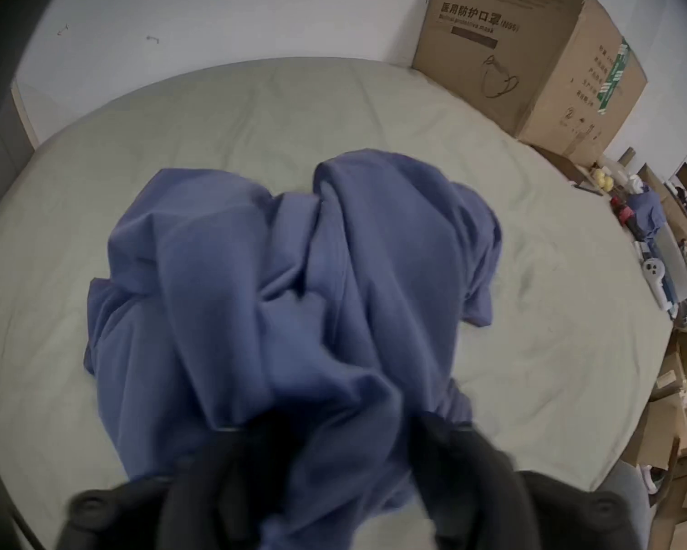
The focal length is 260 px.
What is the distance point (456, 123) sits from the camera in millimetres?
440

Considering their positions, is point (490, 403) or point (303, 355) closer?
point (303, 355)

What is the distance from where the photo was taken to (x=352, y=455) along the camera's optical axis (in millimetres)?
79

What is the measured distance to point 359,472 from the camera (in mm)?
77

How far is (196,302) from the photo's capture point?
8.9 centimetres

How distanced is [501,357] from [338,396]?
0.518 ft

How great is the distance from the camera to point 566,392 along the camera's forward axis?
0.164 meters

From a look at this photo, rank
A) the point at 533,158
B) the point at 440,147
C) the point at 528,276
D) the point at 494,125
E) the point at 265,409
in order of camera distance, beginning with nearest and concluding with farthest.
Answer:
the point at 265,409
the point at 528,276
the point at 440,147
the point at 533,158
the point at 494,125

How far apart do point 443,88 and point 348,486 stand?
0.932 metres

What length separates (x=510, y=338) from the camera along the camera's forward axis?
0.186 metres

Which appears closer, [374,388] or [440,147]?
[374,388]

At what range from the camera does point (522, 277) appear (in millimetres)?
227

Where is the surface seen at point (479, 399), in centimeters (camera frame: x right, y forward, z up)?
(9.9, 15.5, -8.9)

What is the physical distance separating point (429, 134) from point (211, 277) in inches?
16.14

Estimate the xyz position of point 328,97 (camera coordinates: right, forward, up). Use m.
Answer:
(-0.029, 0.411, 0.332)

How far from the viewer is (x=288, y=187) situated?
9.59 inches

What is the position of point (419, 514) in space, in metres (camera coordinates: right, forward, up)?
(0.049, 0.111, -0.150)

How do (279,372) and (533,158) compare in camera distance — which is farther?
(533,158)

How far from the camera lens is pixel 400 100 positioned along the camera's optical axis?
1.516 ft

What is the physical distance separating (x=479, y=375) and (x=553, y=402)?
0.301ft

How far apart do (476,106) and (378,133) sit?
0.503 m

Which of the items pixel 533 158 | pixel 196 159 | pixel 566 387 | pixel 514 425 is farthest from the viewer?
pixel 533 158

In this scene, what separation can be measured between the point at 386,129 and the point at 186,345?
1.265ft
